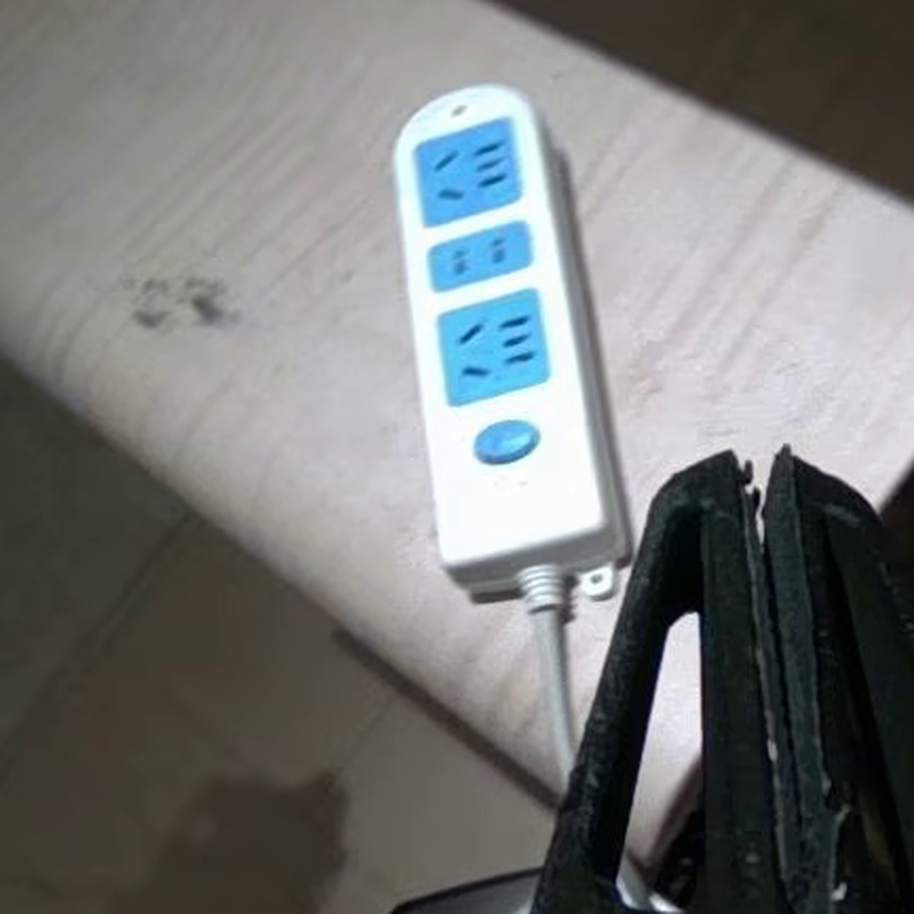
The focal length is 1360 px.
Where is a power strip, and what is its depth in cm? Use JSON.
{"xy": [530, 509], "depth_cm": 39.2}
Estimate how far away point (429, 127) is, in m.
0.451
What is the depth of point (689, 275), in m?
0.437
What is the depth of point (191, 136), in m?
0.523
